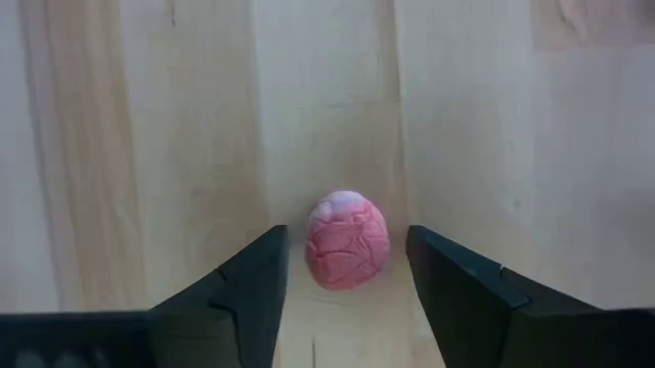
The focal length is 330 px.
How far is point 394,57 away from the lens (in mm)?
110

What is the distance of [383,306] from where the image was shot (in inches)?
4.46

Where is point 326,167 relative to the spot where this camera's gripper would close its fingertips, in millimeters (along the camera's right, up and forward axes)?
(-10, 24, 3)

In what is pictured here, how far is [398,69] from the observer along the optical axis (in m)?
0.110

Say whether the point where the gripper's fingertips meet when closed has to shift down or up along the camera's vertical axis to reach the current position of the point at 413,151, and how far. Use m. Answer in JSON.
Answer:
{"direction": "up", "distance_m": 0.029}

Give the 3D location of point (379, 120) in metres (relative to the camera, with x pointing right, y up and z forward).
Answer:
(0.018, 0.021, 0.111)

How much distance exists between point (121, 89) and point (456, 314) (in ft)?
0.406

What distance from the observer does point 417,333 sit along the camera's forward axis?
0.372 feet

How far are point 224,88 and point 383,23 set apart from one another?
0.187 ft

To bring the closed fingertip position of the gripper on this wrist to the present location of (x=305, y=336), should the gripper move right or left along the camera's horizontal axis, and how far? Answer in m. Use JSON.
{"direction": "left", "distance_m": 0.018}

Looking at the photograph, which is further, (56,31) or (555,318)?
(56,31)

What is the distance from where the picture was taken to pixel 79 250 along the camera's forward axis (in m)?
0.116

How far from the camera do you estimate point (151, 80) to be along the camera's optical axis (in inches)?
4.43

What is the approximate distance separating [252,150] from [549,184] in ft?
0.326

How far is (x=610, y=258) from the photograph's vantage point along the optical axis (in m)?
0.110

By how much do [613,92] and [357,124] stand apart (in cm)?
8.4

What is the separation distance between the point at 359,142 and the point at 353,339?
67 millimetres

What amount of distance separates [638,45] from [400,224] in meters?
0.096

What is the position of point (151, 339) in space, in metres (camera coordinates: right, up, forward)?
(-0.018, -0.016, 0.034)

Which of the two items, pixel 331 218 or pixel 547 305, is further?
pixel 331 218

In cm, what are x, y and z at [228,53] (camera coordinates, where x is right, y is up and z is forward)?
(-3.3, 4.3, 11.2)

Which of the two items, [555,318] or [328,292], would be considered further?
[328,292]

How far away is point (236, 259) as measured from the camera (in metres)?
0.078

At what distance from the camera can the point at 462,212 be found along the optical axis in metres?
0.111

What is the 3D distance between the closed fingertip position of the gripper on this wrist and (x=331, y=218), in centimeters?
1.4
